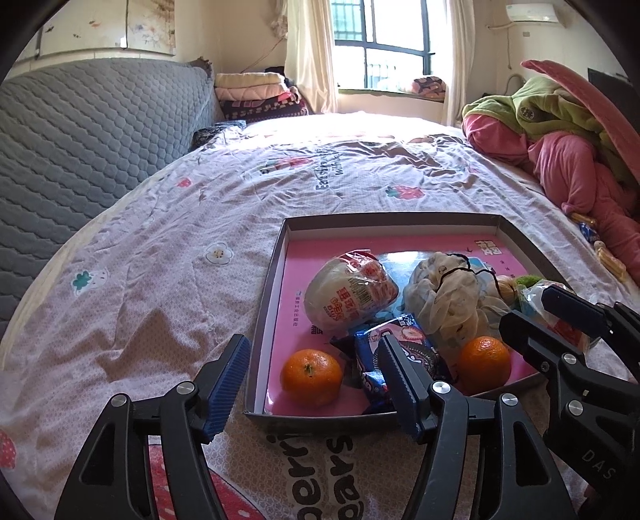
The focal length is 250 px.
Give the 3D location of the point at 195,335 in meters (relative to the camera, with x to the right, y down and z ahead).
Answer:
(-0.106, 0.054, 0.195)

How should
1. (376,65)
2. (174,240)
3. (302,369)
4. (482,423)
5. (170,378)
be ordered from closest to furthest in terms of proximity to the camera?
1. (482,423)
2. (302,369)
3. (170,378)
4. (174,240)
5. (376,65)

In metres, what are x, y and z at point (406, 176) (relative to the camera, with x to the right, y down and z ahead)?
(0.183, -0.198, 0.448)

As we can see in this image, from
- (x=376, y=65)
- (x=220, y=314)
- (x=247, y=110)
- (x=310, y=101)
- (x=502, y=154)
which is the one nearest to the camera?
(x=220, y=314)

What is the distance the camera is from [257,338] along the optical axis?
0.160 meters

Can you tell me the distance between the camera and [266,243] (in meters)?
0.295

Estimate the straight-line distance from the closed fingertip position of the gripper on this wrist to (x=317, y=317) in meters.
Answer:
0.044

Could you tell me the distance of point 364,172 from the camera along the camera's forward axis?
462 millimetres

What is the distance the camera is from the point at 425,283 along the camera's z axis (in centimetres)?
17.8

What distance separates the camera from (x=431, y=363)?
133 millimetres

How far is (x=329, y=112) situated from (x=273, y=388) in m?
2.602

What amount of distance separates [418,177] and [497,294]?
363mm

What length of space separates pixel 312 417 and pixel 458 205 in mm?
402

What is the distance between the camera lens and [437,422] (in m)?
0.060

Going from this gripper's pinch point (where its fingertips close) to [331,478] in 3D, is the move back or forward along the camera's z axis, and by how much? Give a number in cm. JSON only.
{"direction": "back", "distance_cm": 2.7}

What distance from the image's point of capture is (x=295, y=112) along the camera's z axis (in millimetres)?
1532

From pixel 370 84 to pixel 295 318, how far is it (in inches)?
141.49

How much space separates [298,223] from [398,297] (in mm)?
148

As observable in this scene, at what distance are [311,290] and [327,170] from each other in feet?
1.209

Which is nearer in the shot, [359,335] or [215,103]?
[359,335]

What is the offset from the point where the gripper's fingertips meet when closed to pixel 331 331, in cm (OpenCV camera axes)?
(1.2, 0.7, 4.8)

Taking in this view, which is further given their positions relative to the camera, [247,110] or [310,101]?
[310,101]

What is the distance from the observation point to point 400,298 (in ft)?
0.692

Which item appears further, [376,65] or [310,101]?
[376,65]

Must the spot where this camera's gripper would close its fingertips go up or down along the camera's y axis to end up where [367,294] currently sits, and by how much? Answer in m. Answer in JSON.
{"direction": "up", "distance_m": 0.021}

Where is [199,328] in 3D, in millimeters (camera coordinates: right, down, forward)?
(-105, 48, 200)

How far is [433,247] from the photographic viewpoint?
0.269 metres
